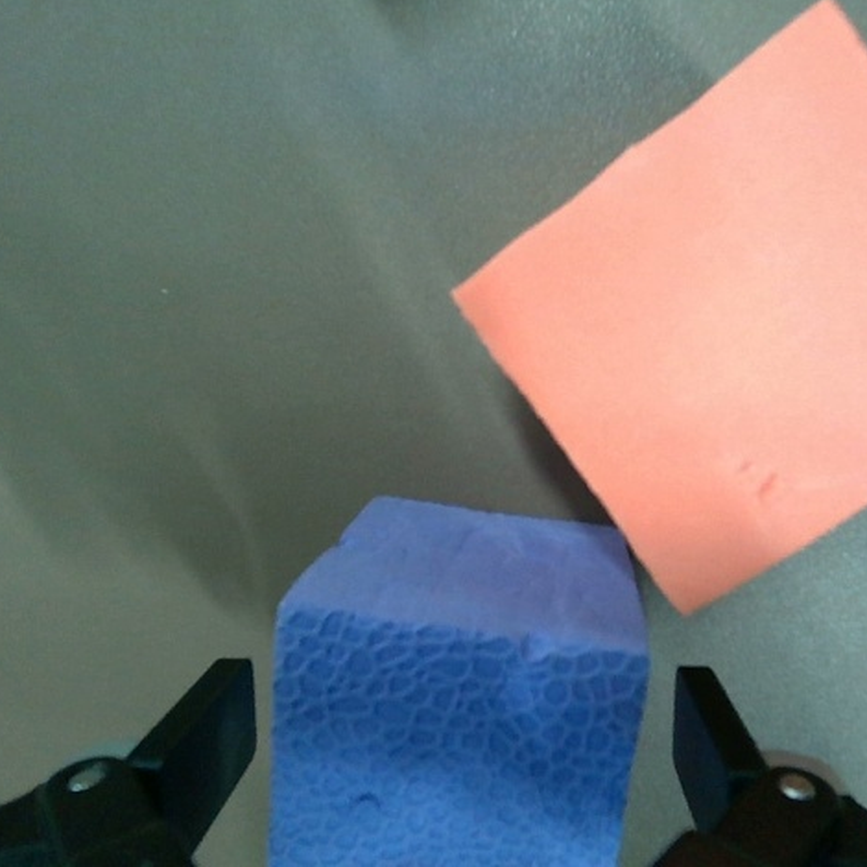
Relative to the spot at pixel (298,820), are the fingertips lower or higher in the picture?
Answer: Higher.
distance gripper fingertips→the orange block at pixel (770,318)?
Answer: 11.3 centimetres.
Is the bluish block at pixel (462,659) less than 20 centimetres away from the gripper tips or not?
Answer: Yep
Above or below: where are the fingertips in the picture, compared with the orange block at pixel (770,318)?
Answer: Below.
